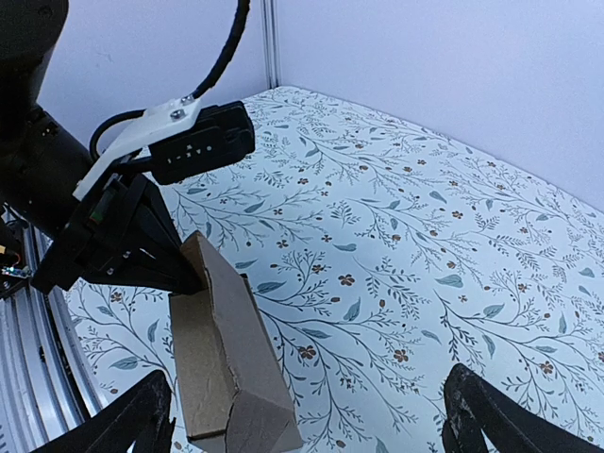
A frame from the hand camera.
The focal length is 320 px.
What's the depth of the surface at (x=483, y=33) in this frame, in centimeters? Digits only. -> 44.3
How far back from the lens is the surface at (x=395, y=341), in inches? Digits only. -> 11.4
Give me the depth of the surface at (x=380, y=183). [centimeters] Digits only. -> 48.2
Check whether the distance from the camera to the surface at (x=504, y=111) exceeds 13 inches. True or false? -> true
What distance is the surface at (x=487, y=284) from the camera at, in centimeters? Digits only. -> 33.0
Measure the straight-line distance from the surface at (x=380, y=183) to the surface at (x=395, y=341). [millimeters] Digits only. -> 263
